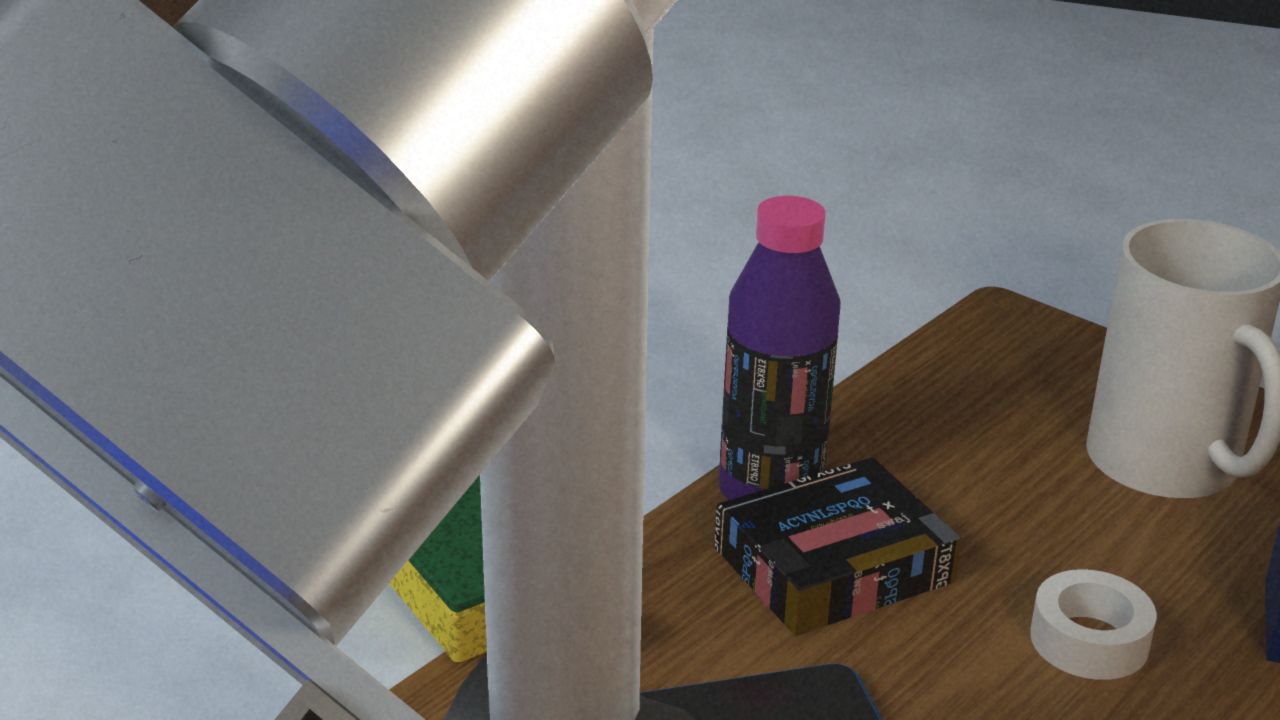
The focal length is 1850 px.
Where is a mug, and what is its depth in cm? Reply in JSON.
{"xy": [1188, 360], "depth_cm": 85.4}
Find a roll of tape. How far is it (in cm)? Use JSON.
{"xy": [1088, 643], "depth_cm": 77.1}
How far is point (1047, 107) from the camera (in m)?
1.289
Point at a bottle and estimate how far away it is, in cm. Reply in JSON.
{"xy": [779, 353], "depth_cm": 82.7}
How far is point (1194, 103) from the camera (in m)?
1.302
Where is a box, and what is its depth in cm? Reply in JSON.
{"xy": [836, 545], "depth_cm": 81.1}
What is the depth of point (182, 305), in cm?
25.2
